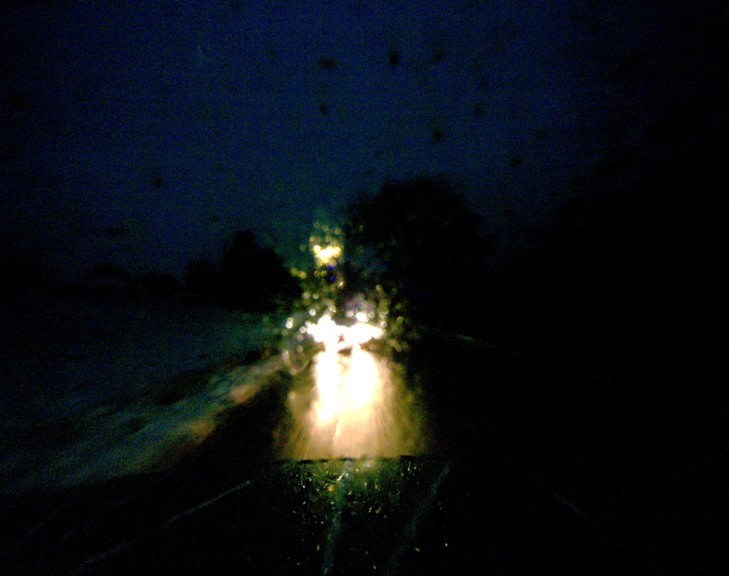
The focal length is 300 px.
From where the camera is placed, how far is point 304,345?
1241 centimetres

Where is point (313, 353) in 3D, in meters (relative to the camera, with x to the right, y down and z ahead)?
(-1.84, 2.35, 10.55)

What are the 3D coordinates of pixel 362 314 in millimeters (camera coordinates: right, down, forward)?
(-84, 1041, 11784)

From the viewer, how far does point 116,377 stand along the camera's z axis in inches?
285

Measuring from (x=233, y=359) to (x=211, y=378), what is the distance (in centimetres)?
306

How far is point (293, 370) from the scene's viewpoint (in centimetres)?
766

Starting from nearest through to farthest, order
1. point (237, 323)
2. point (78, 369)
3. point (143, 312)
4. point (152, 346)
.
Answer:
point (78, 369)
point (152, 346)
point (237, 323)
point (143, 312)

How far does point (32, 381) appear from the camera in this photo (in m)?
6.31

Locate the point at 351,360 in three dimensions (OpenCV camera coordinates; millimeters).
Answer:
(-456, 2566, 10451)

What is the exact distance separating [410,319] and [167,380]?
30.2m

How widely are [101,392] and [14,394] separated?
138 cm

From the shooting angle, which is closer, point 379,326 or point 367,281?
point 379,326

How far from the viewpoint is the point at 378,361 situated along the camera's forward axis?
874cm

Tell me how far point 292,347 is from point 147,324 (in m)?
14.4

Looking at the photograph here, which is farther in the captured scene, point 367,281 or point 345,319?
point 367,281

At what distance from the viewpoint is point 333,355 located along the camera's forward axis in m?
10.0

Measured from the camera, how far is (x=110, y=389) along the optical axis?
6.22 m

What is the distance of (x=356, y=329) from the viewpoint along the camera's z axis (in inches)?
433

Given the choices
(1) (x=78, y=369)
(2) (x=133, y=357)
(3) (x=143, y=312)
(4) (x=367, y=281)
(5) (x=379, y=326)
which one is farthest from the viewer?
(4) (x=367, y=281)

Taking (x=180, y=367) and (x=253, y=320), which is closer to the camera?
(x=180, y=367)

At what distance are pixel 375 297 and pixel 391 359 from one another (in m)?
64.7

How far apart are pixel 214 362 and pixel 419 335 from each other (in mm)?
11661

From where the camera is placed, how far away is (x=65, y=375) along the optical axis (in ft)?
22.8
